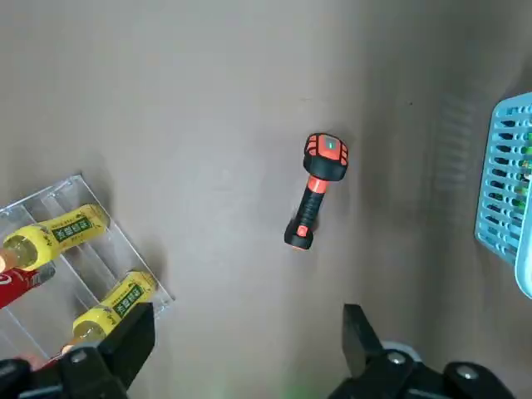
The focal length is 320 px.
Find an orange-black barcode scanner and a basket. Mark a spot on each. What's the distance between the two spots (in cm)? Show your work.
Orange-black barcode scanner: at (326, 151), depth ≈ 50.9 cm
Basket: at (503, 224), depth ≈ 50.9 cm
Offset in the image plane ≈ 30.6 cm
Depth offset = 50.9 − 50.9 = 0.0 cm
Straight-line distance = √(offset in the image plane² + depth offset²) = √(30.6² + 0.0²) = 30.6 cm
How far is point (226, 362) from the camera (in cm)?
67.8
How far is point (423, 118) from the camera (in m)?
0.56
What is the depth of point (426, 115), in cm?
55.3
